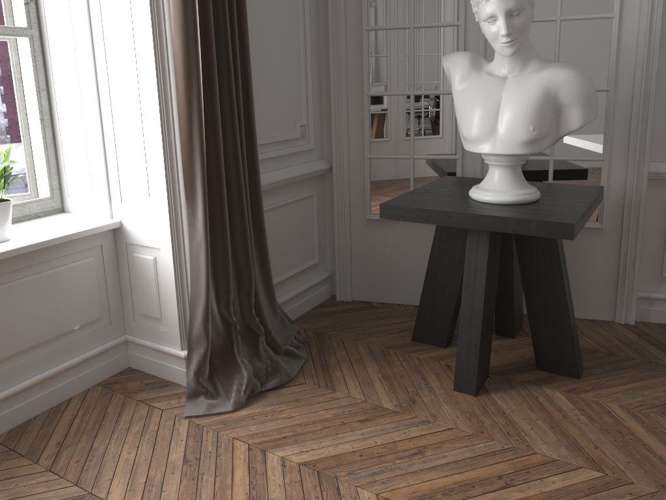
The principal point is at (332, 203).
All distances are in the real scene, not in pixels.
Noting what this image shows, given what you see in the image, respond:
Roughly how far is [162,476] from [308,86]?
1959 mm

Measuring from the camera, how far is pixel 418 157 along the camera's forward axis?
9.95 ft

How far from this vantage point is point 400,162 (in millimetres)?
3082

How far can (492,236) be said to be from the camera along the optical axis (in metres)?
2.30

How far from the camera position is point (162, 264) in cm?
238

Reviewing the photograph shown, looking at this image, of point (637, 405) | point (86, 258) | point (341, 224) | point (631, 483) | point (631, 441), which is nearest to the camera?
point (631, 483)

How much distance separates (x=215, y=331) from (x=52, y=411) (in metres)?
0.70

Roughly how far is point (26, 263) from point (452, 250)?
175cm

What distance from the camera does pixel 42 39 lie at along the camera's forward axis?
2491mm

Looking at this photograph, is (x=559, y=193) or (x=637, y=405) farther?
(x=559, y=193)

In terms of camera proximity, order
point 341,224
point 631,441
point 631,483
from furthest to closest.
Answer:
point 341,224 → point 631,441 → point 631,483

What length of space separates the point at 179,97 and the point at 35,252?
0.82m

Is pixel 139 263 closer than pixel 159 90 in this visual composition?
No

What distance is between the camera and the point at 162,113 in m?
2.23

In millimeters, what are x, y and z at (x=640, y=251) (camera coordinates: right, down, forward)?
(1510, 237, 2819)

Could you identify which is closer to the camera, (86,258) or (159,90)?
(159,90)

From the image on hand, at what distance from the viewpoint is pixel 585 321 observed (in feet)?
9.69

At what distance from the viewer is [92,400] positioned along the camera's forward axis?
2.36 meters

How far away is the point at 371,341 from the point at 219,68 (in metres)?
1.46

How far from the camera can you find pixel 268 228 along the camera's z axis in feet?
9.39

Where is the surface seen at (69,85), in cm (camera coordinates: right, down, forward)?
(-112, -50, 245)

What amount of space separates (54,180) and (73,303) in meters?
0.58

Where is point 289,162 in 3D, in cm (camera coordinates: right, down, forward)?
(-23, -21, 298)
